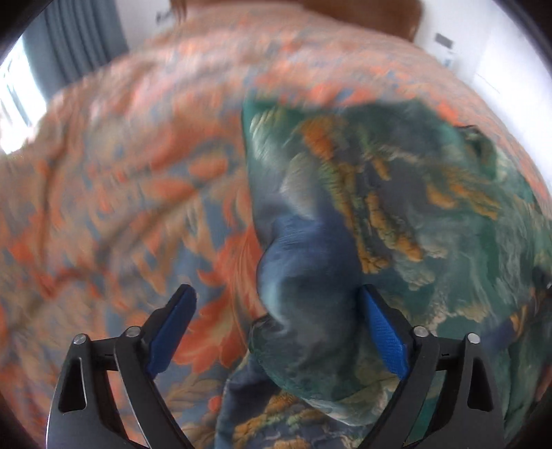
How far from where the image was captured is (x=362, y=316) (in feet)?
0.316

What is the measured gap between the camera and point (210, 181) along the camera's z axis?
158 millimetres

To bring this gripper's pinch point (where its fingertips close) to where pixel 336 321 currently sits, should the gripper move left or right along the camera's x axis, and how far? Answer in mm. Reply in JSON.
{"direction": "right", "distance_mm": 30}

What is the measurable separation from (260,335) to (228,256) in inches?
2.25

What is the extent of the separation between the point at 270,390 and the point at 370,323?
63 millimetres

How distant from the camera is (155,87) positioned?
26.6 centimetres

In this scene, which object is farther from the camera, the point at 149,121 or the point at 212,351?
the point at 149,121

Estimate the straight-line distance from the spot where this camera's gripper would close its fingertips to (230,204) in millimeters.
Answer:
62

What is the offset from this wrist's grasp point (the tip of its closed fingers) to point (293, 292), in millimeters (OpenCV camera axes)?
(9, -6, -40)

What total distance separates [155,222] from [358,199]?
0.147 metres

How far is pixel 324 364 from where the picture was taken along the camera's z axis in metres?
0.082

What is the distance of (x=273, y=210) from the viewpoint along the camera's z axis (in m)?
0.117

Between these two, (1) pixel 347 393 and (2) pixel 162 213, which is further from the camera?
(2) pixel 162 213

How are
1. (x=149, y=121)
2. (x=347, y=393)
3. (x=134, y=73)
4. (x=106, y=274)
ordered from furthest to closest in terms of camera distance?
(x=134, y=73) > (x=149, y=121) > (x=106, y=274) > (x=347, y=393)

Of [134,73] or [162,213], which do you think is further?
[134,73]

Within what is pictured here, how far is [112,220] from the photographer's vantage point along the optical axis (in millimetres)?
141

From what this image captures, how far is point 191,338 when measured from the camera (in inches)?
4.31

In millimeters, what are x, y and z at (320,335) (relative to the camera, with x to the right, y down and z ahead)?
(21, 50, 87)

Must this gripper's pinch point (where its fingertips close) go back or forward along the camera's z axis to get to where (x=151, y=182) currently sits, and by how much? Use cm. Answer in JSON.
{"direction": "forward", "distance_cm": 2.8}

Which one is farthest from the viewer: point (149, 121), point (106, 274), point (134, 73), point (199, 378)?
point (134, 73)

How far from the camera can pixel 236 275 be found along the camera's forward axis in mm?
128

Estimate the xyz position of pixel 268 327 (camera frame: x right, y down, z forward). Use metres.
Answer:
(-0.003, 0.047, 0.093)

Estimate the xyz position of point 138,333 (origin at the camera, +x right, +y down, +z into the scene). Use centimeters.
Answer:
(-5.2, 4.1, 6.1)

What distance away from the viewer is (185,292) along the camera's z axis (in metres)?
0.094

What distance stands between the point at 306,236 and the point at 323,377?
7.0 cm

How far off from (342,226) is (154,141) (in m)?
0.199
